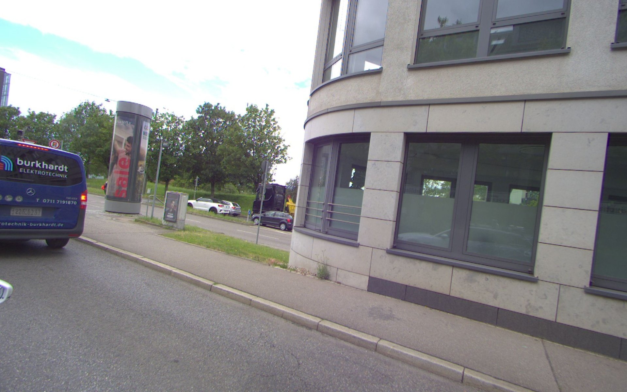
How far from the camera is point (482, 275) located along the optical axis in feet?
15.9

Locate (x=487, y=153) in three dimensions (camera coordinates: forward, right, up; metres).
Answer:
(6.98, 3.73, 1.07)

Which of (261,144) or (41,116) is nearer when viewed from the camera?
(261,144)

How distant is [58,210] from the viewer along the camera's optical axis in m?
5.70

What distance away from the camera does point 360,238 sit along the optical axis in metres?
5.86

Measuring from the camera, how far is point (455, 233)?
5.27 metres

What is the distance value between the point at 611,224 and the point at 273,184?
3308 cm

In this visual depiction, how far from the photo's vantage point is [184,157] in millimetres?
40533

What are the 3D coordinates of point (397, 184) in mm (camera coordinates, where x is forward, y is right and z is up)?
(5608, 1443, 338)

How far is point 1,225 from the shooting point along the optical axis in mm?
5082

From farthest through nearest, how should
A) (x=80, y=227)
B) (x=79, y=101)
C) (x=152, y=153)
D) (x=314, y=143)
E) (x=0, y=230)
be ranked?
(x=79, y=101) > (x=152, y=153) > (x=314, y=143) > (x=80, y=227) > (x=0, y=230)

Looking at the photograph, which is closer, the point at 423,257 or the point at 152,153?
the point at 423,257

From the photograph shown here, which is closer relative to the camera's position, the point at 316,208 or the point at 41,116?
the point at 316,208

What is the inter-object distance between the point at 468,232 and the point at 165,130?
124 ft

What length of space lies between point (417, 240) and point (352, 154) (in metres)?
4.59

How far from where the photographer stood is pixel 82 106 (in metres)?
56.7

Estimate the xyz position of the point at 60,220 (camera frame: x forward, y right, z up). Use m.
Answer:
(5.73, -4.53, -0.26)

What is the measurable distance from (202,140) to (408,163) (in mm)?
38201

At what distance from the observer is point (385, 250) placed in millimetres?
5636

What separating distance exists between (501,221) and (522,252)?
51 cm

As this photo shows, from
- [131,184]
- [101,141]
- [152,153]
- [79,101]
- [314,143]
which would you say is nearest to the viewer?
[314,143]

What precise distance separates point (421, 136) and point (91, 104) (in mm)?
66322

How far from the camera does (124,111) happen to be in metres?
14.2
